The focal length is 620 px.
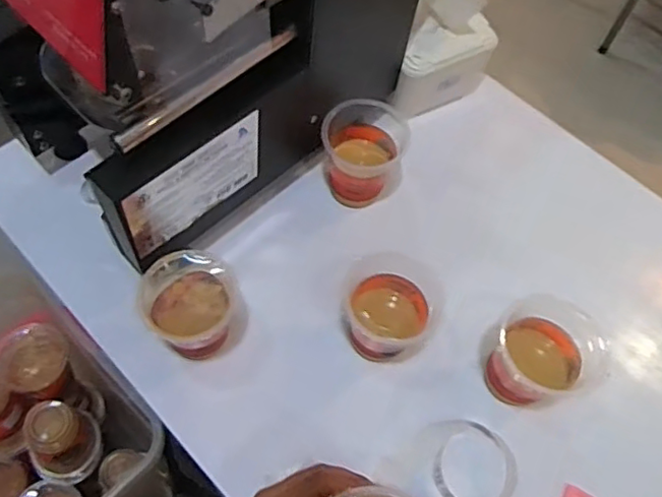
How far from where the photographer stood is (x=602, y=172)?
76.5 centimetres

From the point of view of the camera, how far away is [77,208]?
69.7 cm

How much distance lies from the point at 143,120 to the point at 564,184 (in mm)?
500

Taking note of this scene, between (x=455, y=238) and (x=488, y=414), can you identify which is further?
(x=455, y=238)

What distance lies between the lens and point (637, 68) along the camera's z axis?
2148 millimetres

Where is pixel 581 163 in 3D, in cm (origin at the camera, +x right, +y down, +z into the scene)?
(29.4, -10.0, 76.3)

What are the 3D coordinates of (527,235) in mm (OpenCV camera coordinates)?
(225, -15, 736)

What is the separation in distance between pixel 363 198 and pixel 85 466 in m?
0.51

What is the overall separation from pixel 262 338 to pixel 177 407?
0.11 m

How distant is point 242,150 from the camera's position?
22.92 inches

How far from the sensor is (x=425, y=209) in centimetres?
72.5

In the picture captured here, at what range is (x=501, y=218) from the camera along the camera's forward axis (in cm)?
73.6

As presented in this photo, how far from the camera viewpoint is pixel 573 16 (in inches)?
87.58

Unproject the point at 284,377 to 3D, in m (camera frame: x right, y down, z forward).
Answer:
(-0.049, 0.134, 0.633)

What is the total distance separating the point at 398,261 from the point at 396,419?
0.511 feet

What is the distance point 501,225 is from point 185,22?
43.0 centimetres

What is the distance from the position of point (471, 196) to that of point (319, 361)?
26.4 cm

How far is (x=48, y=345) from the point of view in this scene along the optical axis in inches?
30.12

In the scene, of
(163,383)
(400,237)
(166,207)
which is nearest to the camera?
(166,207)

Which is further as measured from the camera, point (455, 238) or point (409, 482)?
point (455, 238)

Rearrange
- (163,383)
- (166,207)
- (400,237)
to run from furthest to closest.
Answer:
(400,237), (163,383), (166,207)

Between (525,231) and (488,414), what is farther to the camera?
(525,231)

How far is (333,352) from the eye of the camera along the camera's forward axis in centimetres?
65.0
